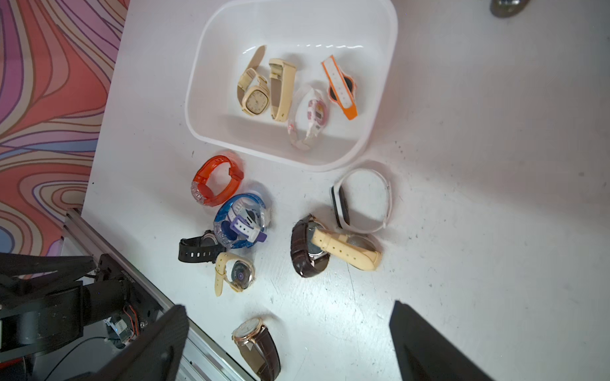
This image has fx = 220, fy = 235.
(1) From the camera's viewpoint, is the brown rose-gold watch located at 256,349 closer in than the surface at 203,76?
Solution: yes
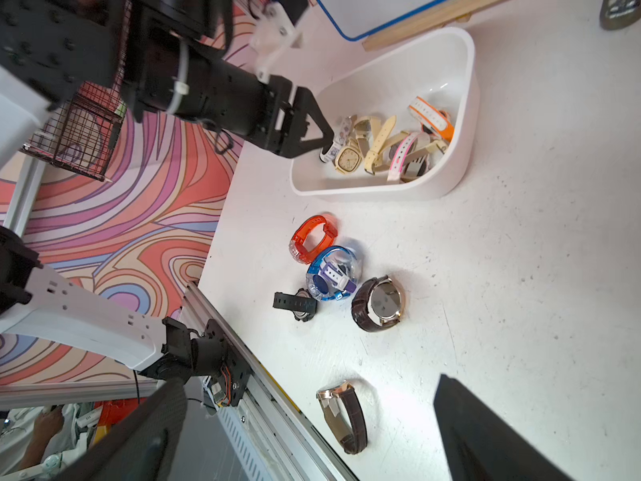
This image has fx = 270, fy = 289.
(2) From the camera's viewpoint, is the brown leather-strapped metal watch located at 344,416 closer in than the surface at 577,393?
Solution: no
